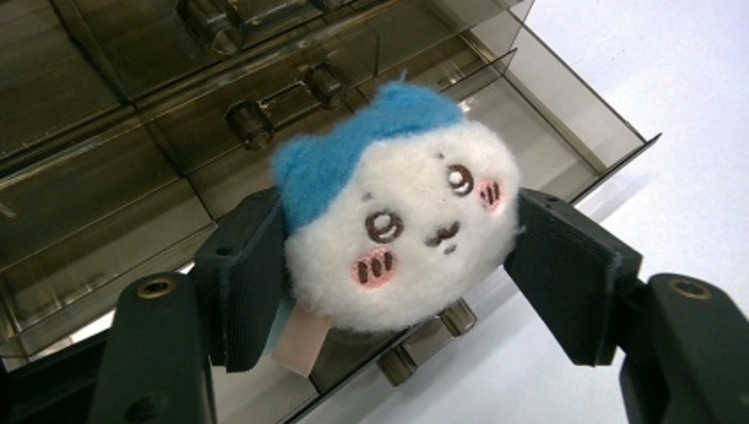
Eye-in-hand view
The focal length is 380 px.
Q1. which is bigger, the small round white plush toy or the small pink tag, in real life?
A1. the small round white plush toy

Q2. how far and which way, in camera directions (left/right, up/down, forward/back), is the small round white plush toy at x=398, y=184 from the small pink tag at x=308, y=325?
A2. right 20 mm, then up 32 mm, then back 7 mm

